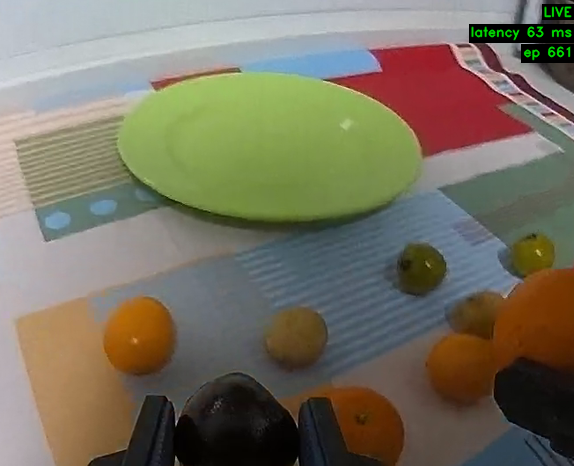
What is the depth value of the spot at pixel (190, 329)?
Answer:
26.1cm
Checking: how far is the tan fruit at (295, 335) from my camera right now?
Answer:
23.9cm
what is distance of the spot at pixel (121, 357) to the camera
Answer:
22.2cm
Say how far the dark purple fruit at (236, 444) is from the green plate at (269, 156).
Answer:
30.2cm
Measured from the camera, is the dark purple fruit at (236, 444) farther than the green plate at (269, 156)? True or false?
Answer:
false
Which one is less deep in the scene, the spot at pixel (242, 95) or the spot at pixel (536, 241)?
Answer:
the spot at pixel (536, 241)
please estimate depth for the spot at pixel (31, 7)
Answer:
37.5cm
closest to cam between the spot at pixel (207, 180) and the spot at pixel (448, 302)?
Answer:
the spot at pixel (448, 302)
